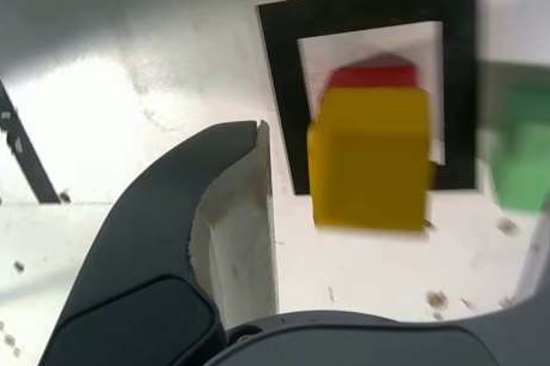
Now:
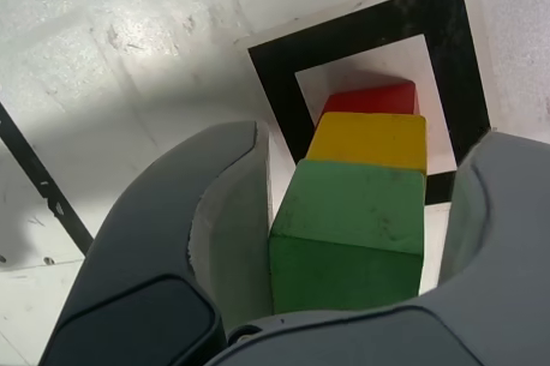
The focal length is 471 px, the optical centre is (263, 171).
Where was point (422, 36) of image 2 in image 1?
[434, 23]
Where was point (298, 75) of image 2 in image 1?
[303, 41]
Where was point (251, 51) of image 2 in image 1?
[260, 8]
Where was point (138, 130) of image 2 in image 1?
[122, 73]
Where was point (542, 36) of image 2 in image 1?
[549, 43]
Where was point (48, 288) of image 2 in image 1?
out of view
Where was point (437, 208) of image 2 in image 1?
hidden
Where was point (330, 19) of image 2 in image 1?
out of view
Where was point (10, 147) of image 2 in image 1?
out of view
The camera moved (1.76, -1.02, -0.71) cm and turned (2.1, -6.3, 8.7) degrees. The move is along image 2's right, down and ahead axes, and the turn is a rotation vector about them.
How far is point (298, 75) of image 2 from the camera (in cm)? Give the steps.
In image 1: (303, 41)
Lens distortion: small
Without the rotation = (303, 41) rotated by (-2.1, 6.3, -8.7) degrees = (336, 49)
Shift in x = 336 − 298 = 38 px
Pixels from centre = 336 − 263 = 73 px
Depth = (focal length × move right − pixels from centre × move ahead) ÷ shift = (471 × 1.76 − 73 × (-0.71)) ÷ 38 = (828.96 − (-51.83)) ÷ 38 = 880.79 ÷ 38 = 23.2 cm
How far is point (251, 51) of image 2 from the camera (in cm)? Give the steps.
In image 1: (260, 8)
Lens distortion: small
Without the rotation = (260, 8) rotated by (-2.1, 6.3, -8.7) degrees = (288, 25)
Shift in x = 288 − 251 = 37 px
Pixels from centre = 288 − 263 = 25 px
Depth = (focal length × move right − pixels from centre × move ahead) ÷ shift = (471 × 1.76 − 25 × (-0.71)) ÷ 37 = (828.96 − (-17.75)) ÷ 37 = 846.71 ÷ 37 = 22.9 cm
